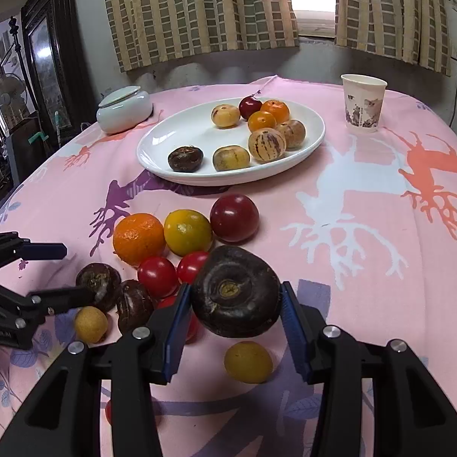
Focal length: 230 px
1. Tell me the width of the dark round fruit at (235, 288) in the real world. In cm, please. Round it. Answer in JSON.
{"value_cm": 4}
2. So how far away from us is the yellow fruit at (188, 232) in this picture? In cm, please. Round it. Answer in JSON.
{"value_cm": 17}
